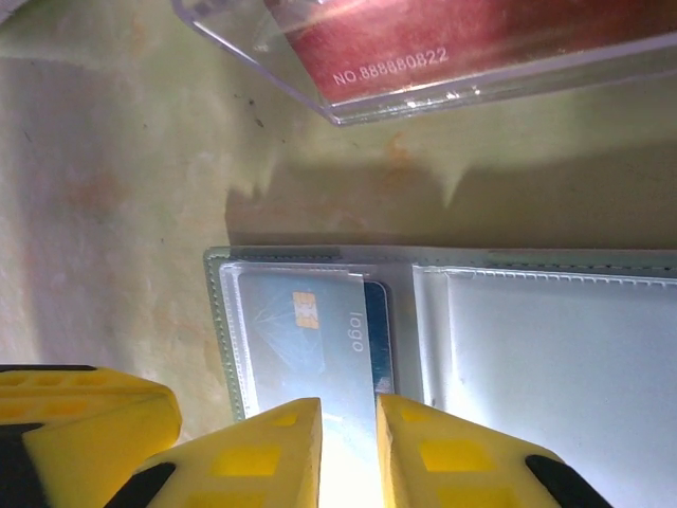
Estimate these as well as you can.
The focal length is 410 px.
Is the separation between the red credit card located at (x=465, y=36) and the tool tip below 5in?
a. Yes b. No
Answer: a.
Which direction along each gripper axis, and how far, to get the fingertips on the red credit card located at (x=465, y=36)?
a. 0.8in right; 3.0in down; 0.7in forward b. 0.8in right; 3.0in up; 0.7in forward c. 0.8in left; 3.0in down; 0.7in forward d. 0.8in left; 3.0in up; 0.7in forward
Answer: b.
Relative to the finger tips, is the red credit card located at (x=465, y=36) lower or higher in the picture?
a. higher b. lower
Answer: a.
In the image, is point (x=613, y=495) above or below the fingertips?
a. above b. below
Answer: b.
